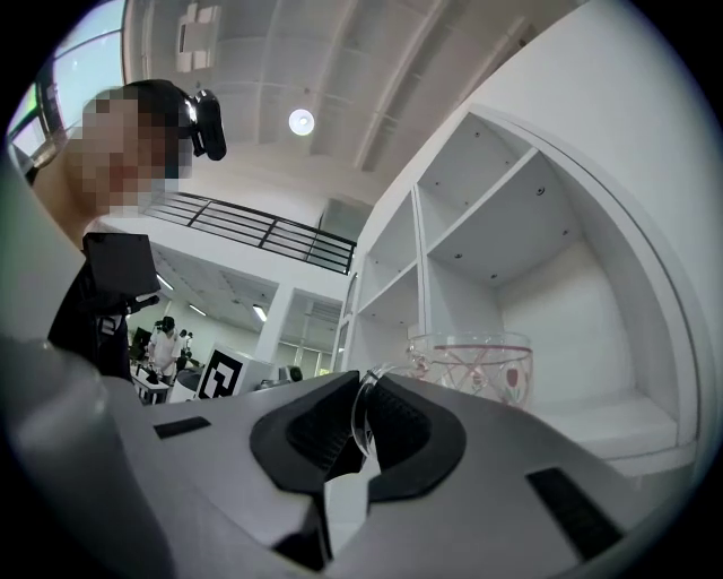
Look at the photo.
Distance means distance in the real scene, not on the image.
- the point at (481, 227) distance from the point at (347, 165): 4.12m
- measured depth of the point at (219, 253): 2.14m
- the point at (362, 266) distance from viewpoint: 0.82m
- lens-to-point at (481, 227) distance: 0.25m
